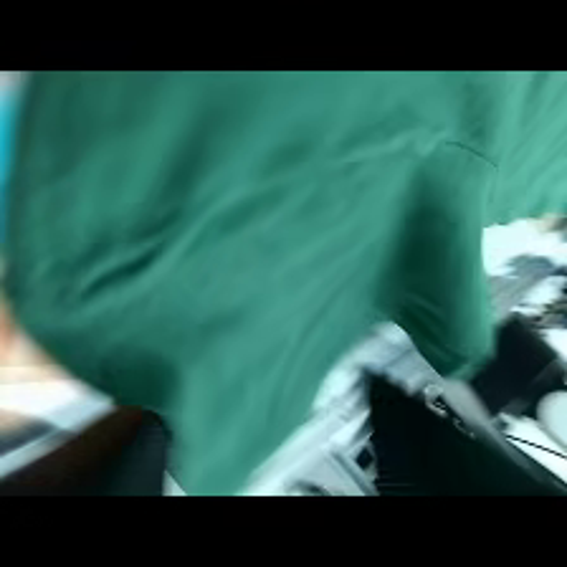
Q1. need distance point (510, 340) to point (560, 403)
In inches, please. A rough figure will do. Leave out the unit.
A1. 3

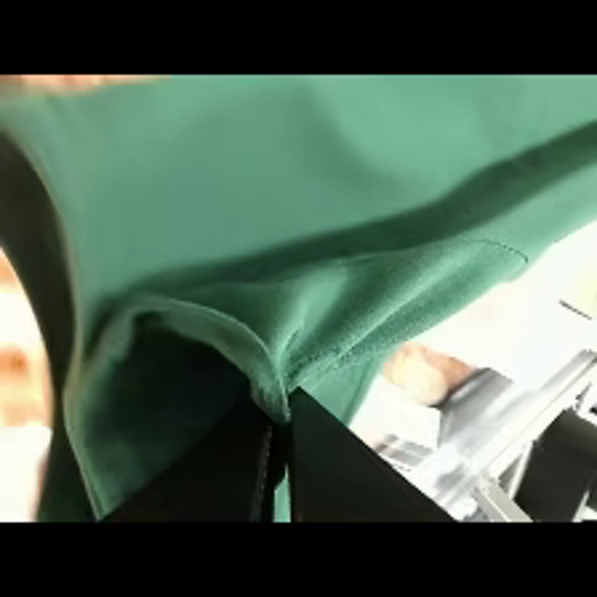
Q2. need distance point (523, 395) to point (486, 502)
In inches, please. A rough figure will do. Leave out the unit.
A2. 5

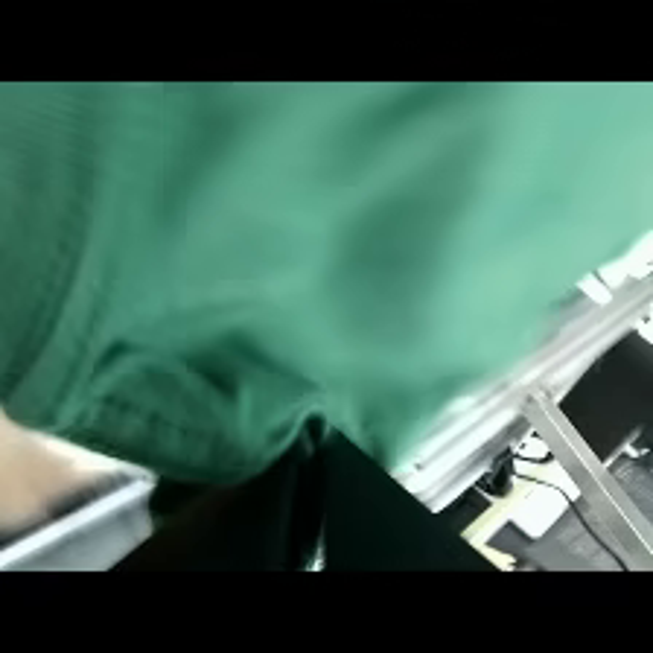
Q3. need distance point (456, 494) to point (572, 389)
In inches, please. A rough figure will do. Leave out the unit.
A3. 6

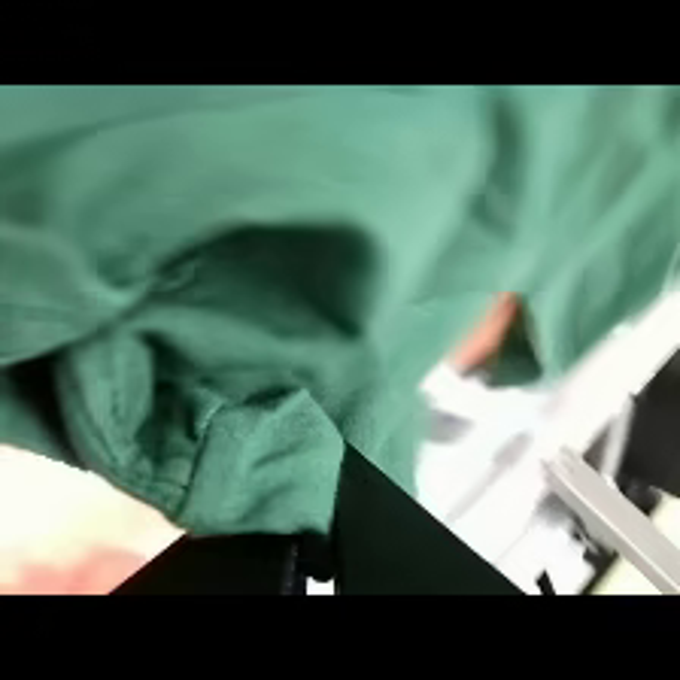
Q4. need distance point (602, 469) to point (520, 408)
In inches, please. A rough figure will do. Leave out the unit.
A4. 8

